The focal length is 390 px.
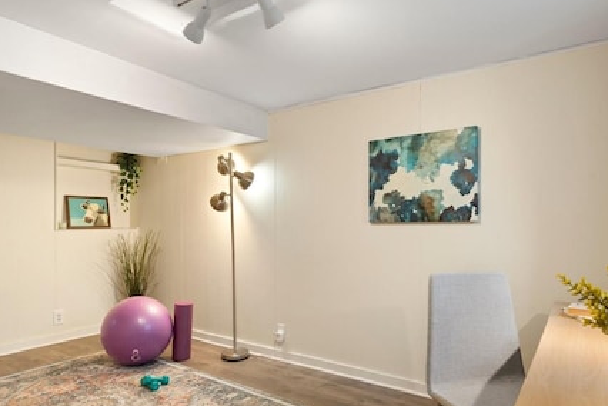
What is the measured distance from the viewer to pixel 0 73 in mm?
2116

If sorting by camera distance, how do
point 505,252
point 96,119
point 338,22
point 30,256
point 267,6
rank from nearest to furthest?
point 267,6 < point 338,22 < point 505,252 < point 96,119 < point 30,256

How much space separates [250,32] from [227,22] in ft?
0.48

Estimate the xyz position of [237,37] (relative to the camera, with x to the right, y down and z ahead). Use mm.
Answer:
(-375, -934, 2287)

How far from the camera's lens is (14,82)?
2.24 metres

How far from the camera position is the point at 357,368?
10.1 feet

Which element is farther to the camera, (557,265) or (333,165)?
(333,165)

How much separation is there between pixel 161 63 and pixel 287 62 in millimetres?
835

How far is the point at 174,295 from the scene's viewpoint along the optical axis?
454 centimetres

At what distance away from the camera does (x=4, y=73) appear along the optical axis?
2.12m

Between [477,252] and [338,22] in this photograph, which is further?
[477,252]

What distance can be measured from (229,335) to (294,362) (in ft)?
2.85

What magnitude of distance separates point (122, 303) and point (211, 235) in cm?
112

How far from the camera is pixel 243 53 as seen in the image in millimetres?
2494

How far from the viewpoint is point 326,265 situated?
329cm

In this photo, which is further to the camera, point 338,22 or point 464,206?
point 464,206

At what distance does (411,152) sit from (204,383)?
2.35 meters

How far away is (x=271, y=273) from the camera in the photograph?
365cm

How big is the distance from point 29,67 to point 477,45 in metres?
2.54

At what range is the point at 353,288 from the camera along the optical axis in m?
3.14

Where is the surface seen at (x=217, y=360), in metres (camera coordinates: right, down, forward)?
(-0.78, 1.45, 3.50)

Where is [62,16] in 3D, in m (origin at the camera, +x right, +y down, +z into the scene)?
(-1.23, -0.94, 2.07)

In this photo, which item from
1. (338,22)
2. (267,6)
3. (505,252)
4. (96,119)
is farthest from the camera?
(96,119)
